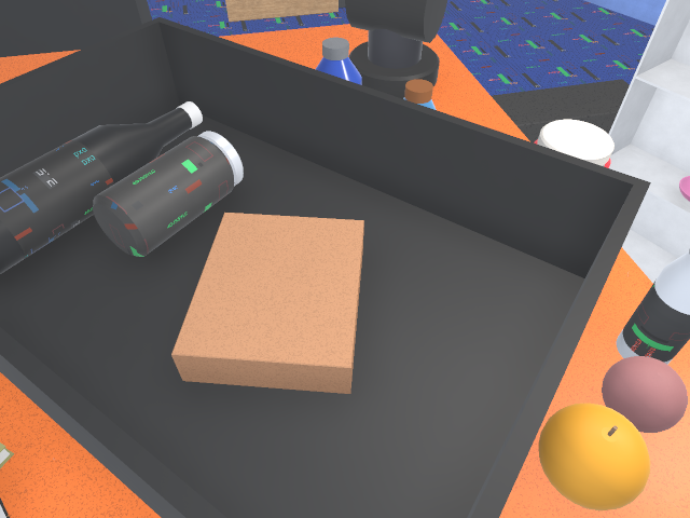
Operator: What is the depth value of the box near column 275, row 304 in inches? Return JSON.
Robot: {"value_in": 16.9}
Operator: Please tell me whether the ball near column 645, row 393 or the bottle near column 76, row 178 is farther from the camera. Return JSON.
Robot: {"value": "bottle"}
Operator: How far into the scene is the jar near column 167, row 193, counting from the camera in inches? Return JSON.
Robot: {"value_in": 19.6}
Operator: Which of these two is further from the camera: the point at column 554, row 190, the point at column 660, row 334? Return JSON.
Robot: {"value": "point at column 554, row 190"}
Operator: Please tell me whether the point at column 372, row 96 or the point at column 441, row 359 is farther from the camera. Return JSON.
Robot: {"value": "point at column 372, row 96"}
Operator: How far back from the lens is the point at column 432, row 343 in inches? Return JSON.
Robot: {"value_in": 17.8}
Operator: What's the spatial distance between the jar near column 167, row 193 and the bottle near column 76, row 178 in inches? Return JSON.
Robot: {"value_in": 4.0}
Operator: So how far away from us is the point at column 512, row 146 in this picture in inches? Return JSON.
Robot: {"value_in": 18.2}
